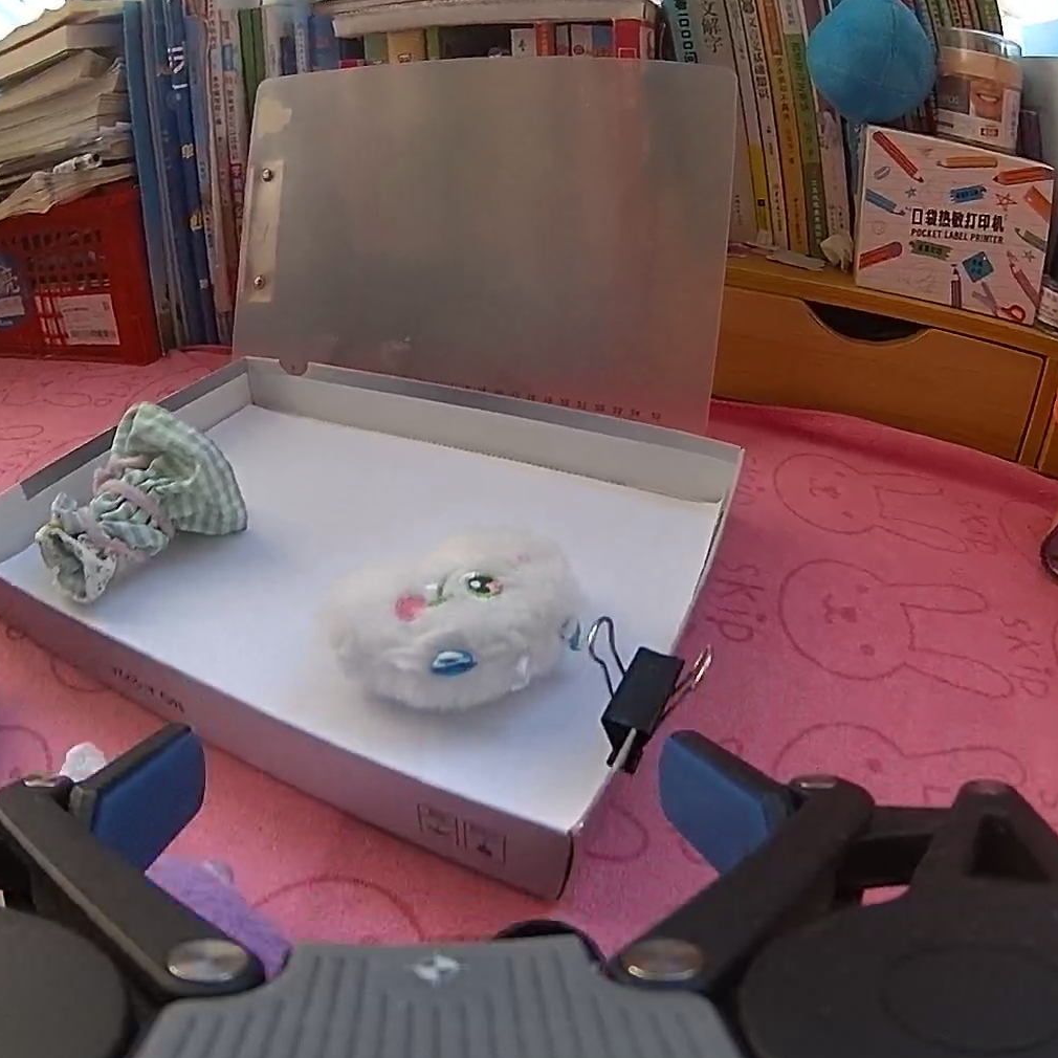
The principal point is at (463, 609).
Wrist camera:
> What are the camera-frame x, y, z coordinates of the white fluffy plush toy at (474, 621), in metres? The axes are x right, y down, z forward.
(0.008, 0.018, 0.235)
